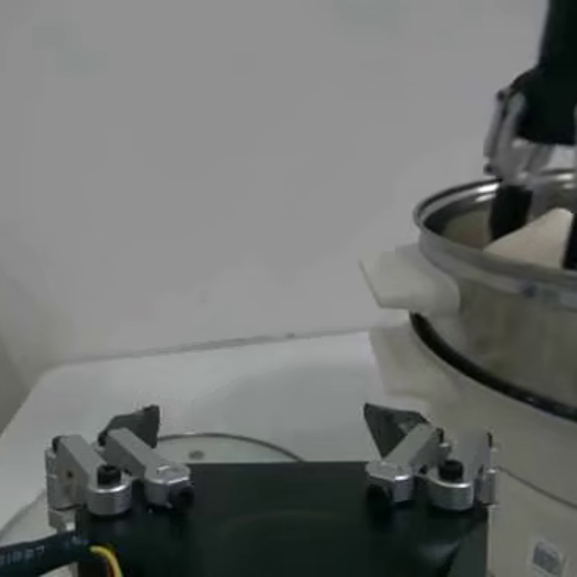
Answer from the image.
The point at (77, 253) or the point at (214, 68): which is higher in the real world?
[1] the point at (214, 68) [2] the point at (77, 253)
1
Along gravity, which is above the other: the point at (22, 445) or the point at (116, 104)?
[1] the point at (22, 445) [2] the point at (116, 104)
2
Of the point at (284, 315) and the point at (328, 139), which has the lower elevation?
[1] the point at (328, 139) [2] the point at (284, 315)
2
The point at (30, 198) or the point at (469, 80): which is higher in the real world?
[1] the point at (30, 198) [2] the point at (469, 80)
2
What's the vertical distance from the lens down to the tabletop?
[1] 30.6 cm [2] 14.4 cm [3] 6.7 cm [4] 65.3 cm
1
